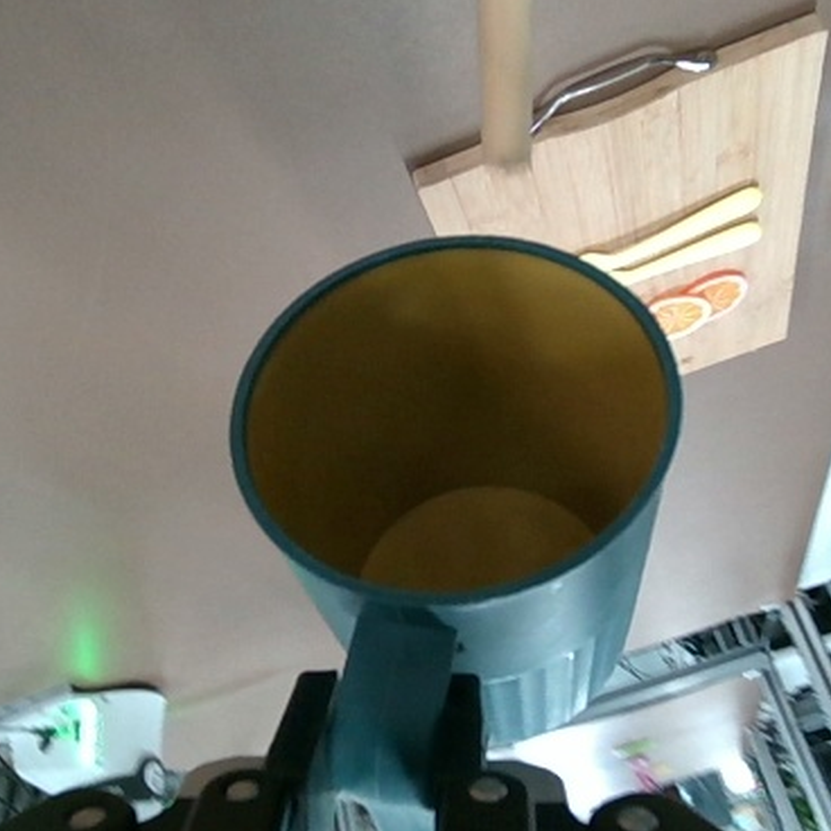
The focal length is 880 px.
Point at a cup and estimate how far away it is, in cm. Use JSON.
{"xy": [459, 441], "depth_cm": 23.1}
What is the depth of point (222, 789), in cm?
11.8
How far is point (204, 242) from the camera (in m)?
0.51
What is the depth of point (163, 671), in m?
1.14
